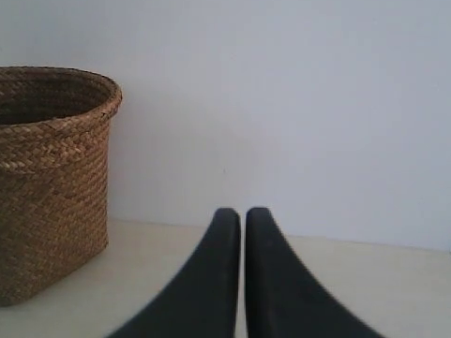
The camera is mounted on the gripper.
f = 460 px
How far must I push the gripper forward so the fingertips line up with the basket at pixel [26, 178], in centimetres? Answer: 33.8
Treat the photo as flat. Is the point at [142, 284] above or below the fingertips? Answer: below
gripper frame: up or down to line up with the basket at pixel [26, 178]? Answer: down
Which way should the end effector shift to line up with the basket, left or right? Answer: left
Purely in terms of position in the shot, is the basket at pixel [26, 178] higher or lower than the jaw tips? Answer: higher
